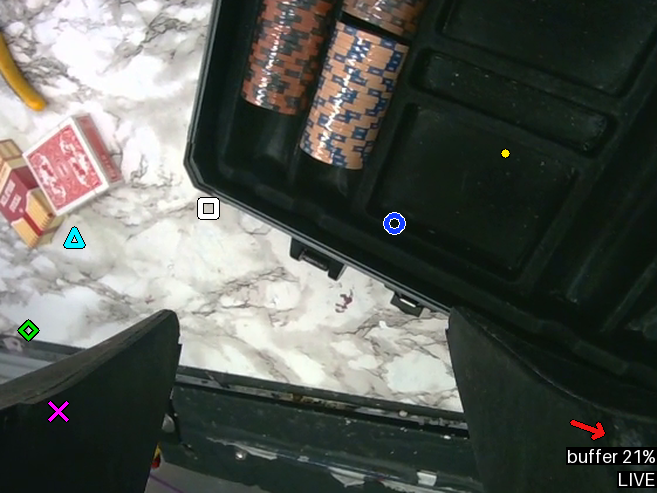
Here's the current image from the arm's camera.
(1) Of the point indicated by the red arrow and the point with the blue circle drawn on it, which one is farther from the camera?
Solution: The more distant is the point with the blue circle drawn on it.
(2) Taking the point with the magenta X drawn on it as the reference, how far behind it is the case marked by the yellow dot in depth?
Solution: That's about 0.165 m.
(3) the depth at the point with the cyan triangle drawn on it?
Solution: Somewhere near 0.474 m.
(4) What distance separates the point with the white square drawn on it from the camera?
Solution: 0.379 m or so.
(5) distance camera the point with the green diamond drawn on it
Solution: Around 0.594 m.
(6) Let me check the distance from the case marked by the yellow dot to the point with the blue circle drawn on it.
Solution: I get 0.072 m.
